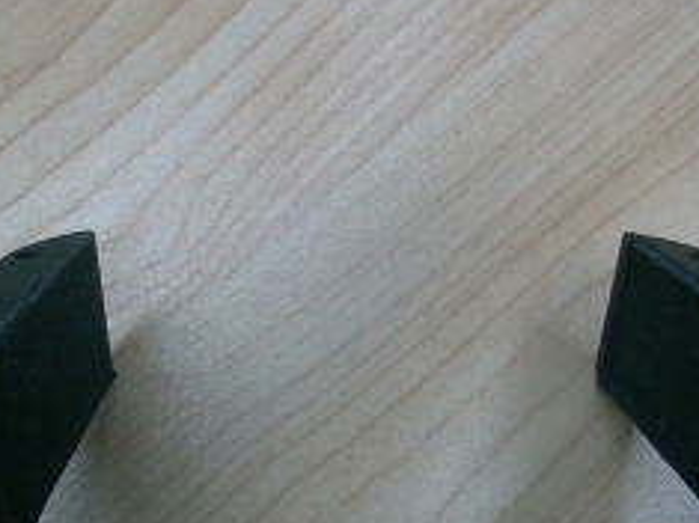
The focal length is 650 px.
Is the spot at pixel <105, 417> nearer than 160 millimetres to the camera or not? (Y/N)
Y
how far away is the spot at pixel <566, 325> from the camera in this shot
Use mm. Roughly is fine. Use a full sentence.
In this image, the depth of the spot at pixel <566, 325> is roughly 108 millimetres.
Which is the more faraway one, the spot at pixel <212, 426> or the spot at pixel <391, 63>? Use a full sentence.
In terms of distance to the camera, between the spot at pixel <212, 426> and the spot at pixel <391, 63> the larger belongs to the spot at pixel <391, 63>.
Tell me how far into the scene the spot at pixel <527, 322> sits, measured from the camera. Use mm. Roughly is fine. Use a full sentence.
From where the picture was taken, the spot at pixel <527, 322> is about 108 millimetres away.
depth from camera for the spot at pixel <632, 515>
Use mm. Roughly is fine. Use a full sentence.
From the viewpoint of this photo, the spot at pixel <632, 515> is 95 millimetres away.
